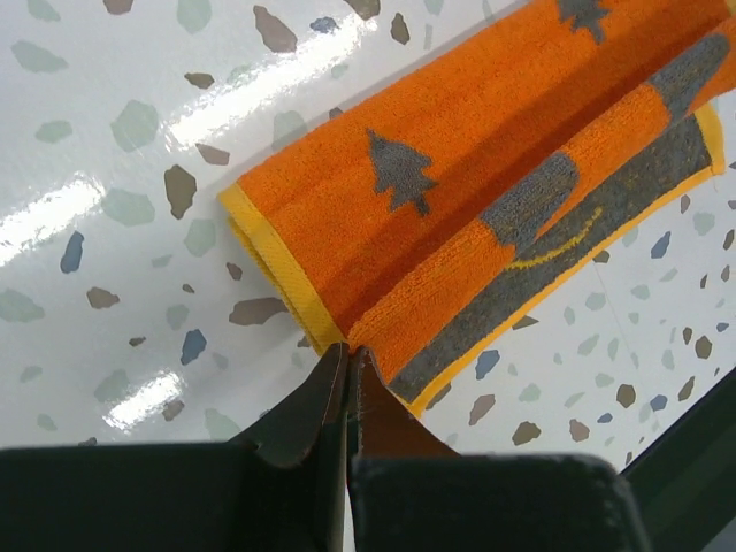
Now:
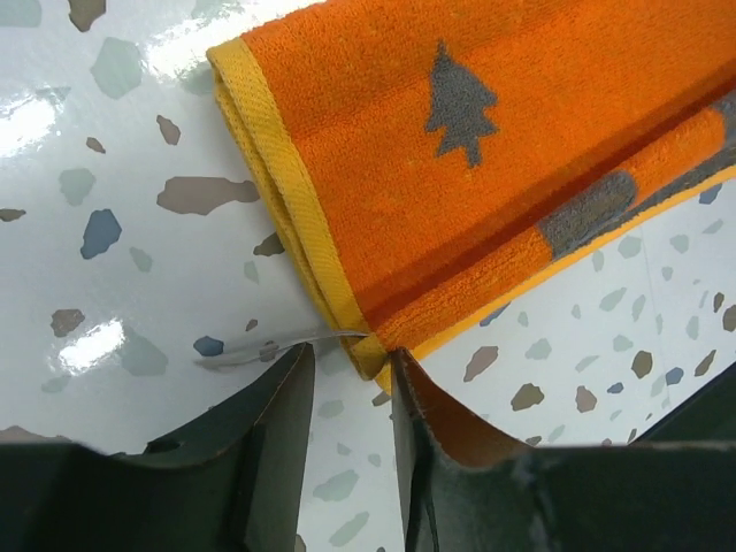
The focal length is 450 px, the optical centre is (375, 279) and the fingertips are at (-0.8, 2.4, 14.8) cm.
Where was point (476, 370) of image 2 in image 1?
[478, 415]
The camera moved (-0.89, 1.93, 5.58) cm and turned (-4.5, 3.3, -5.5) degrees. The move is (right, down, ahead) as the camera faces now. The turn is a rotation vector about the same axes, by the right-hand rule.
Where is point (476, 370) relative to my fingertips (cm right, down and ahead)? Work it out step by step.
Match in image 1: (478, 415)
Lens distortion: small
Without the rotation = (478, 415) rotated by (4.5, -3.3, 5.5) degrees = (438, 384)
Shift in x = 438 - 476 = -38 px
Pixels from centre = 438 - 375 = 63 px
Depth = (focal length * move right - pixels from centre * move ahead) / shift = (450 * (-0.89) - 63 * 5.58) / (-38) = (-400.5 - 351.54) / (-38) = -752.04 / (-38) = 19.8 cm
Right of the camera = (x - centre x) * depth / focal length = (476 - 375) * 19.8 / 450 = 4.4 cm
Down from the camera = (y - centre y) * depth / focal length = (370 - 279) * 19.8 / 450 = 4.0 cm
Offset = (right, down, depth) - fingertips = (4.4, 4.0, 19.8) - (-0.8, 2.4, 14.8) = (5.2, 1.6, 5.0) cm
Between the fingers? no
